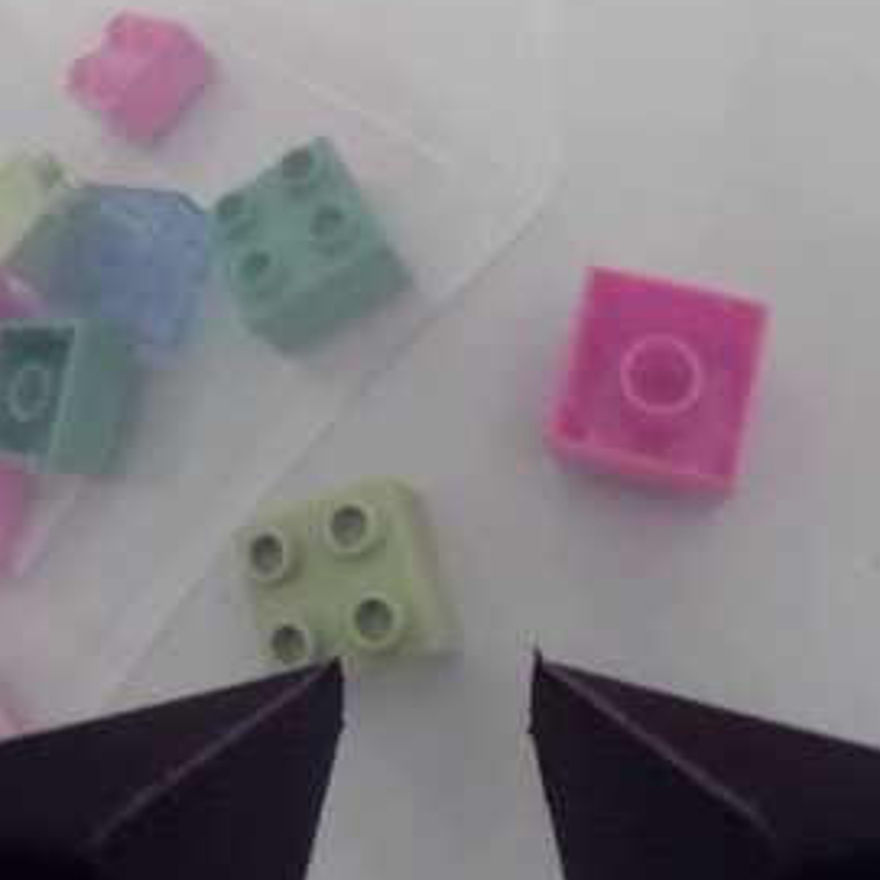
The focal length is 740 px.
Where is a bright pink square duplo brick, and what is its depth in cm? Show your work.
Position in the image: (664, 349)
Endpoints: (563, 364), (747, 405)
Apparent size = sqrt((747 - 563)^2 + (405 - 364)^2) = 189 px
Actual size: about 3.1 cm
Depth = focal length * actual size / apparent size = 740 * 3.1 / 189 = 12.1 cm
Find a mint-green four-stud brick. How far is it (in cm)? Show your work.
Position in the image: (339, 556)
Endpoints: (323, 496), (366, 670)
Apparent size = sqrt((366 - 323)^2 + (670 - 496)^2) = 179 px
Actual size: about 3.0 cm
Depth = focal length * actual size / apparent size = 740 * 3.0 / 179 = 12.4 cm
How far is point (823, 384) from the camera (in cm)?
12.4
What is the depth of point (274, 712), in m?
0.076
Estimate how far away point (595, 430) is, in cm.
11.7
